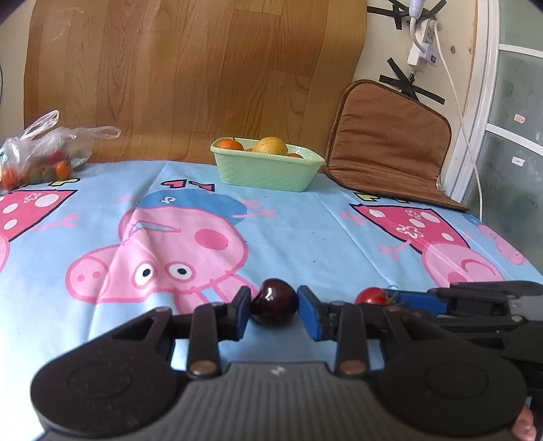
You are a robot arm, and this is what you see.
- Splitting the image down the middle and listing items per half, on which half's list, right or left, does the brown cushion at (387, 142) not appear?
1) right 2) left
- 2)
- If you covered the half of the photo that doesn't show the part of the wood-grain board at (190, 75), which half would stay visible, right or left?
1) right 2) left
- 2)
